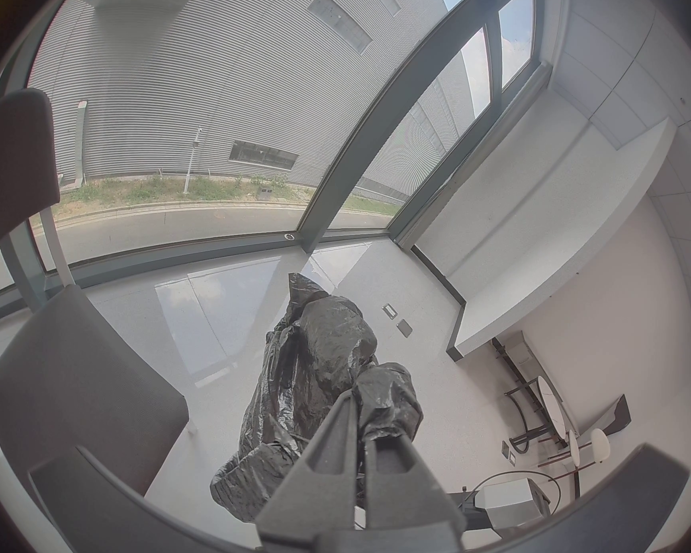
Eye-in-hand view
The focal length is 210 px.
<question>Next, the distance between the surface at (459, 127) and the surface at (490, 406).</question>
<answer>2.67 m</answer>
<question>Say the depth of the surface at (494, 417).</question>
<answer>1.31 m</answer>
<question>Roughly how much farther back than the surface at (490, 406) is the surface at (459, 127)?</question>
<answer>0.23 m</answer>
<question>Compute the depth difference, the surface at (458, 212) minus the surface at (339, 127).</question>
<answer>1.32 m</answer>
